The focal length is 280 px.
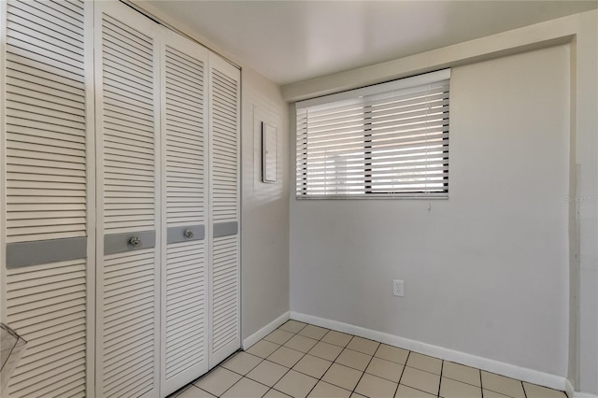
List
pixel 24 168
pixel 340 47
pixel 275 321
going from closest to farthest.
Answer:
pixel 24 168
pixel 340 47
pixel 275 321

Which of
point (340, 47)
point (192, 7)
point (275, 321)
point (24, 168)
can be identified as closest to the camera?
point (24, 168)

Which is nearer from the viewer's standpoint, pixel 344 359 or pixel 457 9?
pixel 457 9

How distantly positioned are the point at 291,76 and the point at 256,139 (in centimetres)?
63

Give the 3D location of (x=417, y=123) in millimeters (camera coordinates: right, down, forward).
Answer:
(901, -574, 2111)

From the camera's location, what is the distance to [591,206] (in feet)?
4.99

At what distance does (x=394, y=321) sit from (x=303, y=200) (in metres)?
1.27

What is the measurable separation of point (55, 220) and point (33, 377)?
24.1 inches

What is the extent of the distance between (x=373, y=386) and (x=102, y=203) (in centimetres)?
184

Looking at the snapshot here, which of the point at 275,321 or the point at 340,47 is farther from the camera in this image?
the point at 275,321

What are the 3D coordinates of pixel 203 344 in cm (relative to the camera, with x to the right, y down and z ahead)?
(-63, 95, 181)

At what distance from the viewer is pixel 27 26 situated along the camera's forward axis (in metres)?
1.08

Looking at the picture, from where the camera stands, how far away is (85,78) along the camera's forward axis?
48.7 inches

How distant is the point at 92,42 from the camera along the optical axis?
4.13 feet

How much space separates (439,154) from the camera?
2041 millimetres

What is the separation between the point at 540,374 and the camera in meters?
1.72

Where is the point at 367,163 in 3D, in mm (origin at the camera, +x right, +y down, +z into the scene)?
(576, -294, 2322)

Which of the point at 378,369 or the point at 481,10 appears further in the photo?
the point at 378,369

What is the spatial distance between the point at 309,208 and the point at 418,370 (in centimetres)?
147

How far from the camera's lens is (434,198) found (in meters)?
2.04

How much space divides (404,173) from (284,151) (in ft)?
3.58

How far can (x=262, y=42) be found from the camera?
72.1 inches

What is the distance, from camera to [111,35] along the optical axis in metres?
1.33
